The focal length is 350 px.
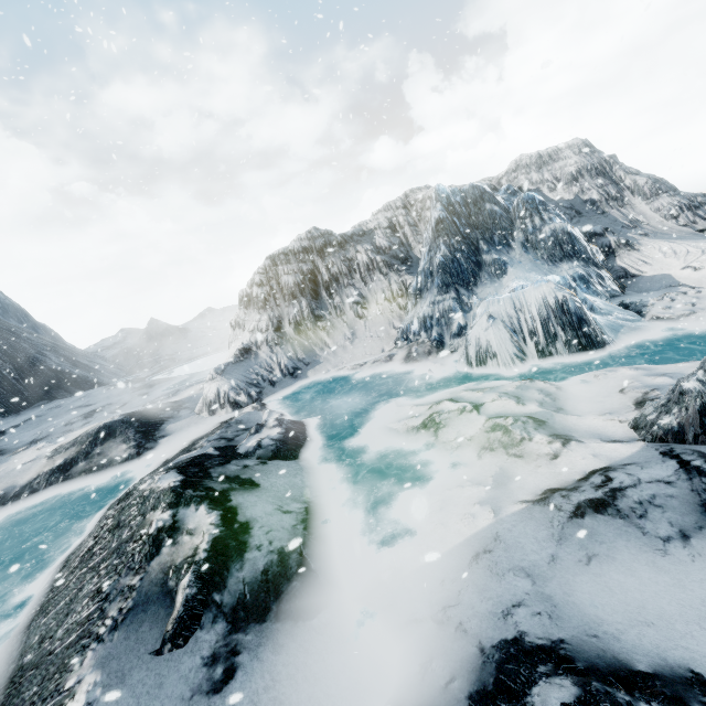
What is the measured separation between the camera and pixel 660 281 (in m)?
10.1

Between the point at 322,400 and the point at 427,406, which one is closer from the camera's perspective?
the point at 427,406

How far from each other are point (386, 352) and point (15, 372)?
25.6 m

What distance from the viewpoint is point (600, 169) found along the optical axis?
48.5ft

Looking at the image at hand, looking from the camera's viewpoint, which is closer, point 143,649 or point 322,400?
point 143,649

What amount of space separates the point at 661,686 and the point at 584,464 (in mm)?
2363

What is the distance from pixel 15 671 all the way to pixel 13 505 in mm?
6619

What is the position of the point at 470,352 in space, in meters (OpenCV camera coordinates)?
(2.87, -0.01, 8.61)

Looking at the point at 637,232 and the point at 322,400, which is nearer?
the point at 322,400

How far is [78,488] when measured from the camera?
8.58 meters

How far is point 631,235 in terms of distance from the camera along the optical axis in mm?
12516

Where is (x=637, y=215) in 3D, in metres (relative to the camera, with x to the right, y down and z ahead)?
(11.01, -5.32, 13.68)

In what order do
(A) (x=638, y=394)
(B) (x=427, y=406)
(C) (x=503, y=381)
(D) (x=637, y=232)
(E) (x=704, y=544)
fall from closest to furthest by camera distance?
(E) (x=704, y=544)
(A) (x=638, y=394)
(B) (x=427, y=406)
(C) (x=503, y=381)
(D) (x=637, y=232)

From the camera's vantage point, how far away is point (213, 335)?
3678 centimetres

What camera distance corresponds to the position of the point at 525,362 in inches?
311

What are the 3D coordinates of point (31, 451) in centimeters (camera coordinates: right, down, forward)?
(-1028, 316, 1129)

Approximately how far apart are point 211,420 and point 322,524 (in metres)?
6.85

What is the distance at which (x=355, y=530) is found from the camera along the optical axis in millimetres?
4625

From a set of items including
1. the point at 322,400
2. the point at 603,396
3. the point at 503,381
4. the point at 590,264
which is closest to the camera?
the point at 603,396

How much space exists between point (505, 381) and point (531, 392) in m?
1.21

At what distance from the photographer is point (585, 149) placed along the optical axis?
1531 cm

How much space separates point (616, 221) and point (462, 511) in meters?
14.6

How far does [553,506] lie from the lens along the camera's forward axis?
3699 millimetres
